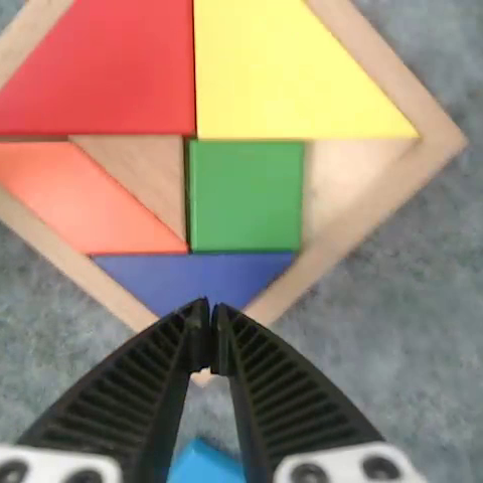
Prompt: Determine the 3D coordinates of the green square in the camera frame, defined as x forward, y left, z up, and express them in inches.
Response: (5.8, -0.2, 0.7)

Prompt: xyz of the dark blue triangle relative to the camera, in inches, axes x forward, y left, z up.
Response: (6.1, 0.8, -0.6)

